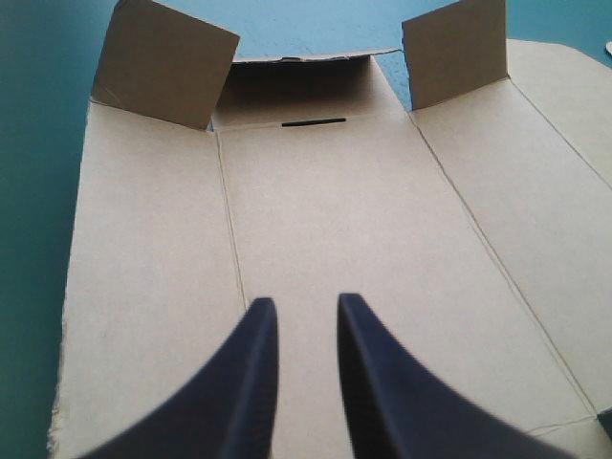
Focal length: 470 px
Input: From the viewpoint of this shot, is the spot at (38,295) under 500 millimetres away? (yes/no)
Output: yes
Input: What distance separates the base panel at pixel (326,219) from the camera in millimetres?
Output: 355 millimetres
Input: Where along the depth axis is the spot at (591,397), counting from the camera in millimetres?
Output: 273 millimetres
